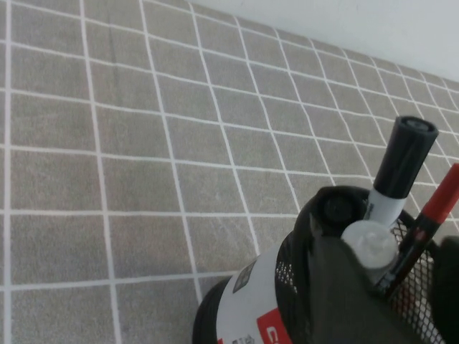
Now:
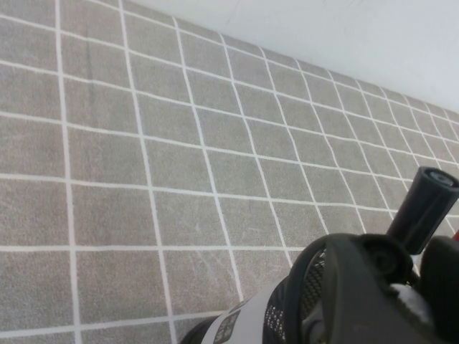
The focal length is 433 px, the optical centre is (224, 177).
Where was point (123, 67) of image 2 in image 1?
[144, 51]
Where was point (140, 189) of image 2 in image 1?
[163, 162]
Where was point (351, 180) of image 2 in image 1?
[366, 154]
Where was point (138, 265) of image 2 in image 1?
[164, 229]
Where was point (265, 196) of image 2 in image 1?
[281, 168]
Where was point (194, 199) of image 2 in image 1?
[214, 171]
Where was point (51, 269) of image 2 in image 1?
[87, 230]
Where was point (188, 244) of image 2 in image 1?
[209, 211]
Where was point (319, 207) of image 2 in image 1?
[334, 178]
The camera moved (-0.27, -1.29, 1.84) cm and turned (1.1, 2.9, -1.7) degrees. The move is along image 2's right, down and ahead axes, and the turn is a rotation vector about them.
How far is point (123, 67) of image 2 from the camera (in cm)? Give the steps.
Match in image 1: (144, 51)
Lens distortion: small
Corrected for the turn = (144, 51) rotated by (-1.1, -2.9, 1.7) degrees = (125, 56)
Disparity in y = 56 - 67 = -11 px
Pixels from centre = 56 - 177 = -121 px
Depth = (focal length * move down - pixels from centre * move ahead) / disparity = (433 * (-1.29) - (-121) * 1.84) / (-11) = (-558.57 - (-222.64)) / (-11) = -335.93 / (-11) = 30.5 cm
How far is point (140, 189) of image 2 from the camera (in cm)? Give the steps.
Match in image 1: (163, 162)
Lens distortion: small
Corrected for the turn = (163, 162) rotated by (-1.1, -2.9, 1.7) degrees = (141, 168)
Disparity in y = 168 - 189 = -21 px
Pixels from centre = 168 - 177 = -9 px
Depth = (focal length * move down - pixels from centre * move ahead) / disparity = (433 * (-1.29) - (-9) * 1.84) / (-21) = (-558.57 - (-16.56)) / (-21) = -542.01 / (-21) = 25.8 cm
